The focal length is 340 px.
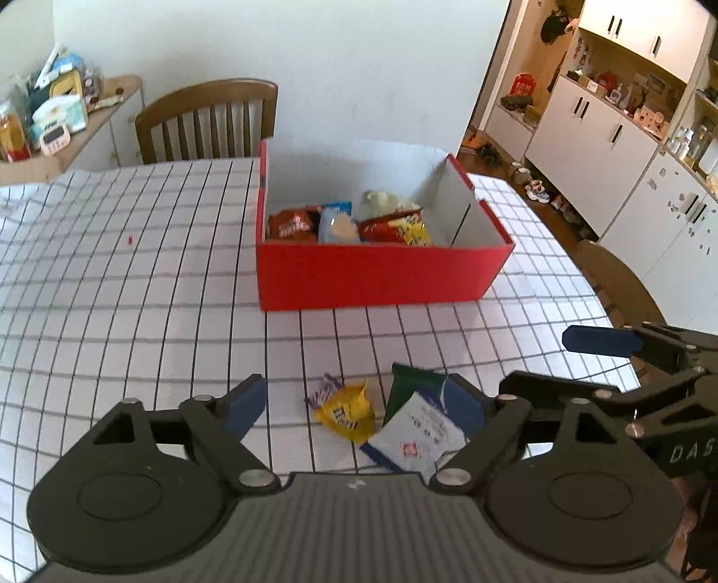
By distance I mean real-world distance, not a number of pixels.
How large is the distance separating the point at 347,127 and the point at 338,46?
0.336m

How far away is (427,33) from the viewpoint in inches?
35.18

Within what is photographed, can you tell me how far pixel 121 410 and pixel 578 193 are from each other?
256.0 centimetres

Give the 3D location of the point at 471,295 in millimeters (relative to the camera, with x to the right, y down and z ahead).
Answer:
(150, -4, 414)

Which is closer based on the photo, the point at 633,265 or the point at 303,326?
the point at 303,326

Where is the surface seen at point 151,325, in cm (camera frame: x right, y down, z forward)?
(-22.9, 3.0, 32.7)

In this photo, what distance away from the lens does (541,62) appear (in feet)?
6.946

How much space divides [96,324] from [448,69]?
1.327 m

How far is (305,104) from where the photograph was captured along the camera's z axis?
106.3cm

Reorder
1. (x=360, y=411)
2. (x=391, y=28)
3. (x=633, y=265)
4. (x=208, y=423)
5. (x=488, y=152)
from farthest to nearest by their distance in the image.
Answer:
1. (x=488, y=152)
2. (x=633, y=265)
3. (x=391, y=28)
4. (x=360, y=411)
5. (x=208, y=423)

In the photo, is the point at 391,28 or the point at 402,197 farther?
the point at 391,28

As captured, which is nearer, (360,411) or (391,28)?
(360,411)

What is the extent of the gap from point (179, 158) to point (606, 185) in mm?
2320

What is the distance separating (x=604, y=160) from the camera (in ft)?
5.229

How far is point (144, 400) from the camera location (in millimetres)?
275

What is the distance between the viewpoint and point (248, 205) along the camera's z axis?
1.560ft

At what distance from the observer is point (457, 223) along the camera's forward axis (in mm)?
462

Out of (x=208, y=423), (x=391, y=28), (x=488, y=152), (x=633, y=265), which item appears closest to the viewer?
(x=208, y=423)

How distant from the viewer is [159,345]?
1.034 ft

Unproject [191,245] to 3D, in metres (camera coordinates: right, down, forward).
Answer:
(-0.220, -0.072, 0.410)

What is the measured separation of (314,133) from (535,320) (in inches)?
42.35

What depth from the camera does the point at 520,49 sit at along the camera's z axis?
2.074 m

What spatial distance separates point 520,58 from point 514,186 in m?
1.292
